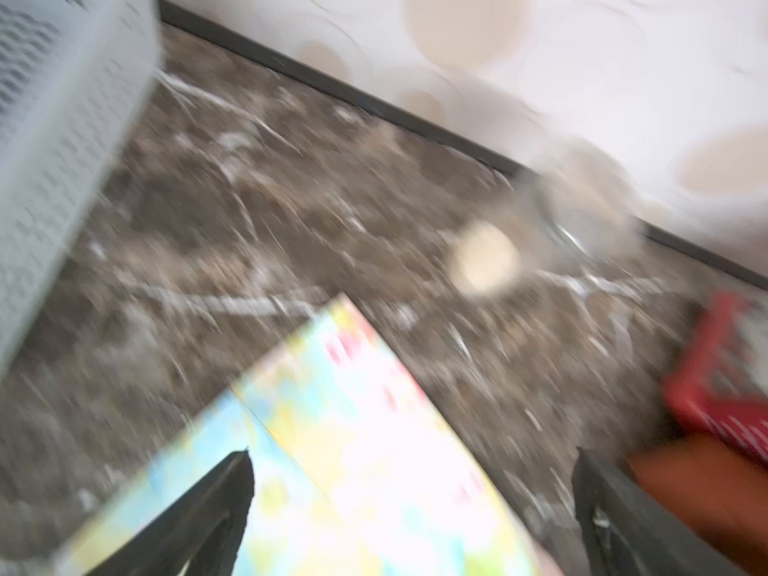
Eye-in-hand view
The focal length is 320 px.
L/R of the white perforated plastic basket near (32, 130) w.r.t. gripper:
left
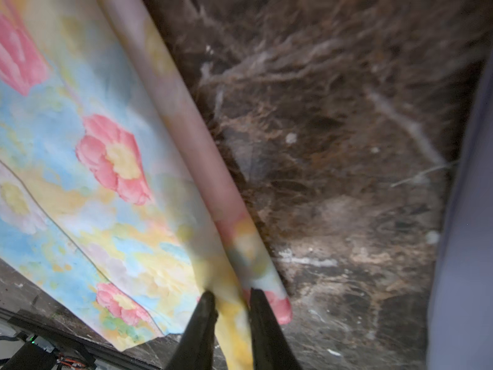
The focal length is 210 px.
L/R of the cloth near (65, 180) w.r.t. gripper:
left
